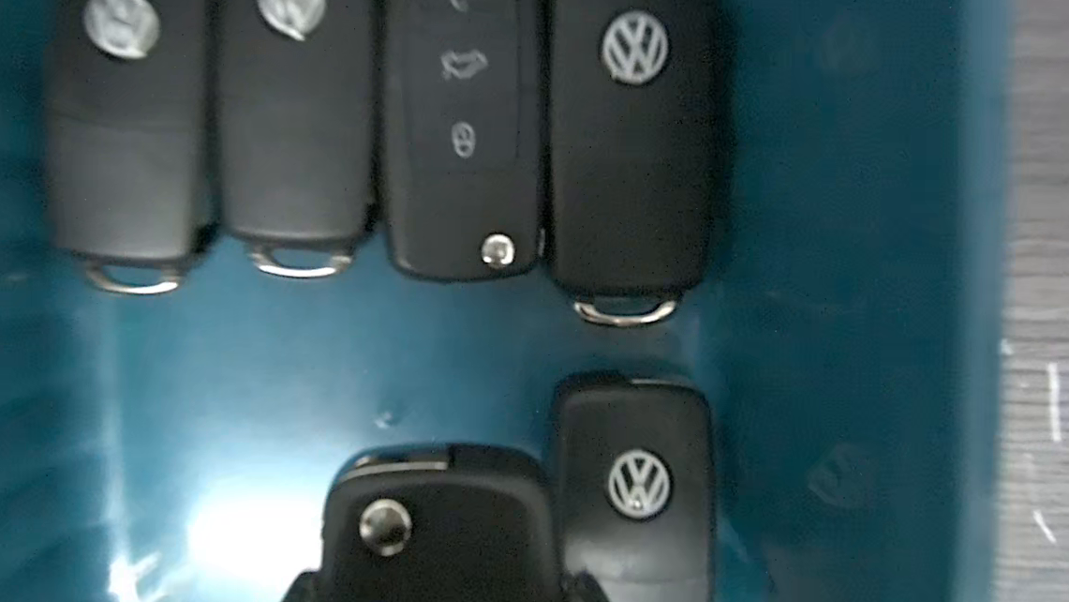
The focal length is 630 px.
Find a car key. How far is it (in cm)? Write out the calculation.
Pixel: (126, 85)
Edge pixels: (45, 110), (205, 110)
Size in the image = 205 − 45 = 160 px
Physical size ≈ 2.9 cm
Distance = focal length × physical size ÷ size in the image = 630 × 2.9 ÷ 160 = 11.4 cm
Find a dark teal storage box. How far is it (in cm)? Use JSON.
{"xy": [0, 453], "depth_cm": 12.2}
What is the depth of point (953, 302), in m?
0.072
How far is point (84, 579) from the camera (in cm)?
13.9
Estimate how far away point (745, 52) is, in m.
0.108
